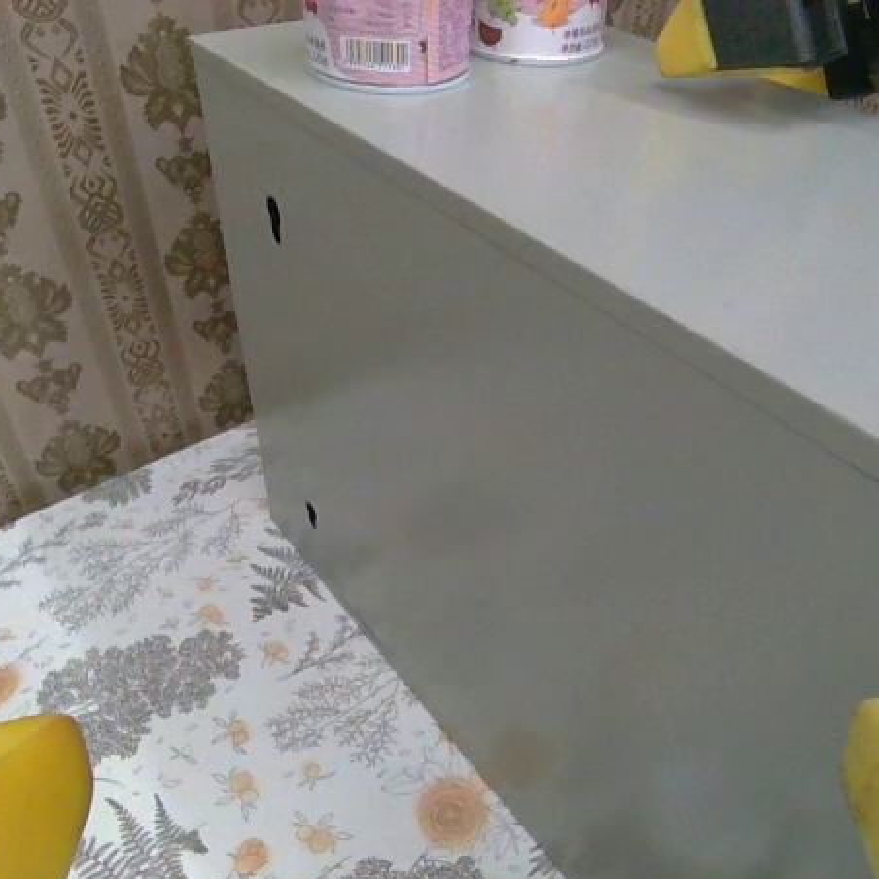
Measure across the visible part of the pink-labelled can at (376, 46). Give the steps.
True size ≈ 6.9 cm
Edge pixels: (308, 46), (467, 46)
Size in pixels = 467 − 308 = 159 px
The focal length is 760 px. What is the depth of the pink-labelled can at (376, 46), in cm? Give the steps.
Distance = focal length × true size / size in pixels = 760 × 6.9 / 159 = 33.0 cm
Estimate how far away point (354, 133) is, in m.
0.290
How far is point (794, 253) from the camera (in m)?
0.233
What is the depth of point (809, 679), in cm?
21.4
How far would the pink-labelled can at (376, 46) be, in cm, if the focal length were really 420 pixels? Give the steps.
Distance = focal length × true size / size in pixels = 420 × 6.9 / 159 = 18.2 cm
